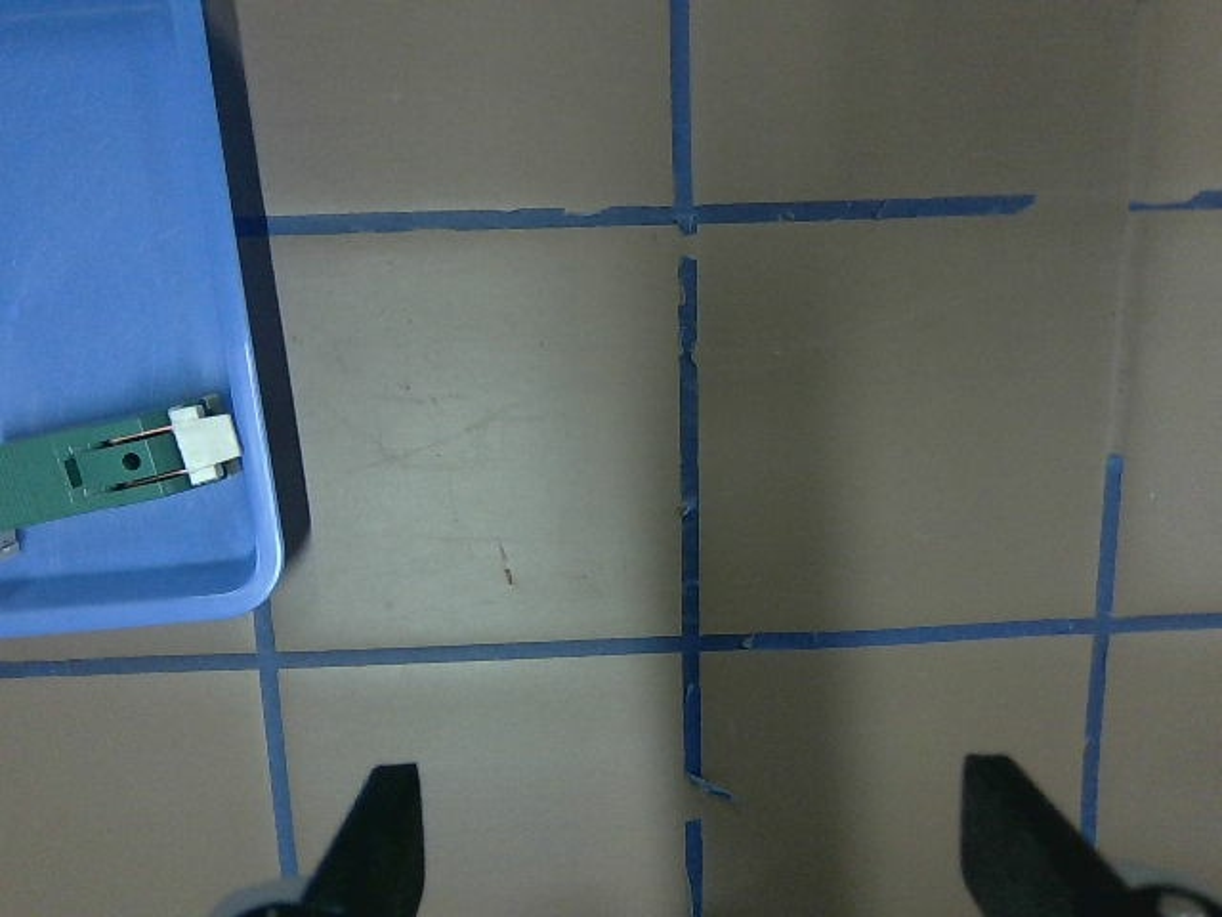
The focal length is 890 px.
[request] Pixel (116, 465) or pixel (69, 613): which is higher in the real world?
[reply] pixel (116, 465)
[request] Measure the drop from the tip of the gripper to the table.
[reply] 332 millimeters
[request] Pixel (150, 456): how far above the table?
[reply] 49 millimeters
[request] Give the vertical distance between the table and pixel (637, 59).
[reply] 0 millimeters
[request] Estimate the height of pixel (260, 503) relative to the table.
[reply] 31 millimeters
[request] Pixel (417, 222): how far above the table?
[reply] 0 millimeters
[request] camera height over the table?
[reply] 478 millimeters
